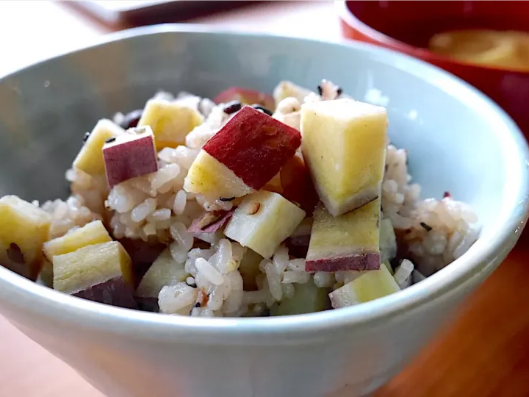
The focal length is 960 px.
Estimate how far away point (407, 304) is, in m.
0.15
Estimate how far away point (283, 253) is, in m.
0.18
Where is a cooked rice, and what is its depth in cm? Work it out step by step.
Position in the image: (222, 260)
Edges: (42, 204), (477, 234)
Size in the image = sqrt((477 - 42)^2 + (234 - 204)^2) = 436 px
Real size ≈ 8.5 cm
Distance from the camera = focal length * real size / size in the image = 960 * 8.5 / 436 = 18.7 cm
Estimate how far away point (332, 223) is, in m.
0.17
